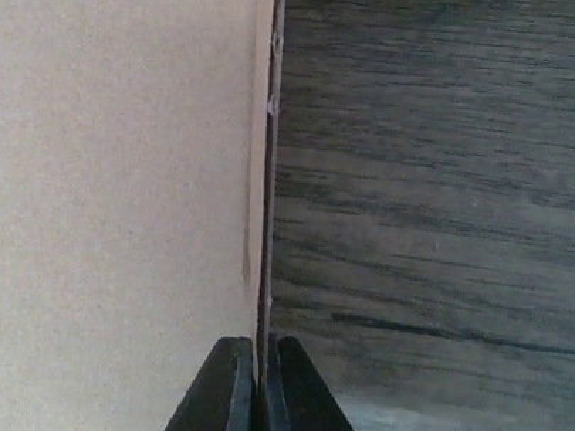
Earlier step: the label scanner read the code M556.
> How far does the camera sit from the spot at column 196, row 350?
14.2 cm.
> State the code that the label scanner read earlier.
The label scanner read the code M556.
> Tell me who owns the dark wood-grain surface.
I can't tell who owns it from the photo.
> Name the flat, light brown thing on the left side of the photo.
A piece of cardboard
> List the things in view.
Cardboard, wood-grain surface, black gripper fingers
